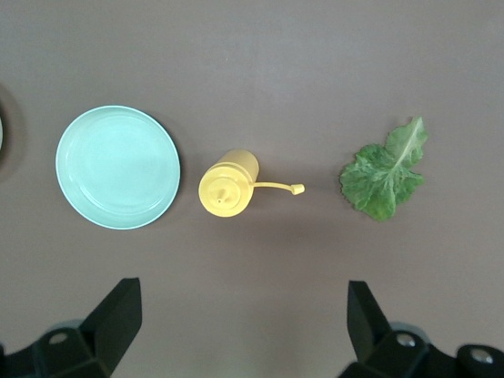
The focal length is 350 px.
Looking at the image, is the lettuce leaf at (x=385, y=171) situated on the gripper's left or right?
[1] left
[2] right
[2] right
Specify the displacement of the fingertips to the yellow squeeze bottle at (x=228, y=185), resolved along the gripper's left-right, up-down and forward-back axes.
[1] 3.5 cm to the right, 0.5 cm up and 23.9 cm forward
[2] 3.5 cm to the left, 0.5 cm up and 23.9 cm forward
[2] 3.5 cm to the left, 0.5 cm up and 23.9 cm forward
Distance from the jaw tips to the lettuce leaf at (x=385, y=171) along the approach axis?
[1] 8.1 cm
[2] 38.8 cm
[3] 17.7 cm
[2] 38.8 cm
